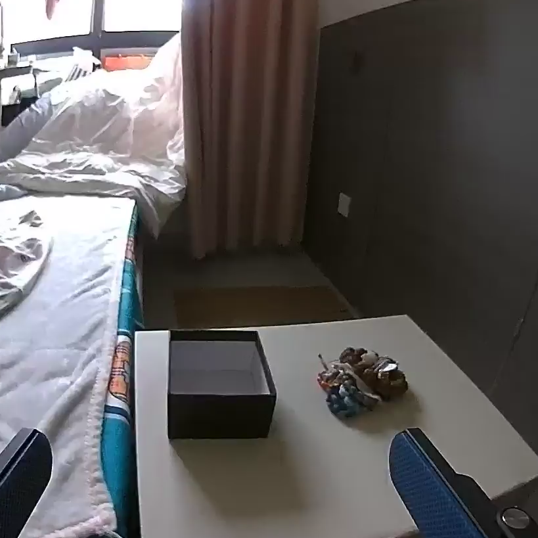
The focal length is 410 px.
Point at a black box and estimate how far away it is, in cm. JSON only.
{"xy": [206, 406], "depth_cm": 37.4}
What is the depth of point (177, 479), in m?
0.348
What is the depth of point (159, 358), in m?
0.511
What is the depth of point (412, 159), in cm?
109.7
